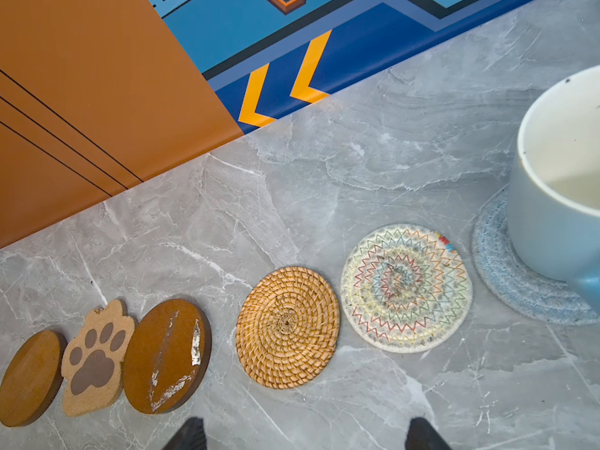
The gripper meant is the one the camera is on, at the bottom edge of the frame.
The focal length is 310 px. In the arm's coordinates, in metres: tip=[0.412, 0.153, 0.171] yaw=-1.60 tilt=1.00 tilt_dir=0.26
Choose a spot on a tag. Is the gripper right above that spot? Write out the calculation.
Tag: pixel (444, 242)
Where the gripper would land: (395, 427)
Error right in the image ≈ 0.058 m
Error up in the image ≈ 0.129 m
Image right, in the arm's axes = (cos(yaw), sin(yaw)) = (cos(-1.60), sin(-1.60)) = (-0.029, -1.000)
Image up, in the arm's axes = (-sin(yaw), cos(yaw)) = (1.000, -0.029)
Move = error right * image right + error up * image up = 0.058 * (-0.029, -1.000) + 0.129 * (1.000, -0.029) = (0.127, -0.062) m
Target = tip + move = (0.412, 0.153) + (0.127, -0.062) = (0.539, 0.091) m
Length of the move = sqrt(0.127^2 + (-0.062)^2) = 0.141 m
Lined up (within 0.02 m)? 0.141 >= 0.02, so no
